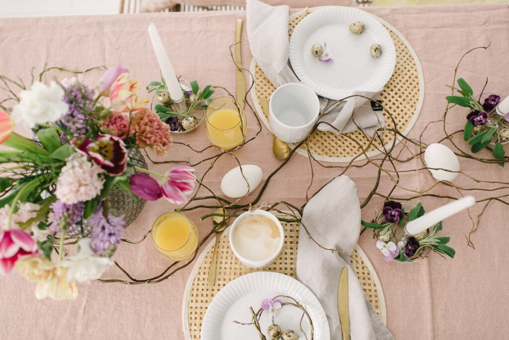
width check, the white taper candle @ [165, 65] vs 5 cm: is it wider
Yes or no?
no

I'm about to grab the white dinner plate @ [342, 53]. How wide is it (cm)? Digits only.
23.6

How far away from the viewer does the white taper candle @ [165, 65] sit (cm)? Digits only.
78.3

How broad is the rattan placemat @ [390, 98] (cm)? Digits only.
34.7

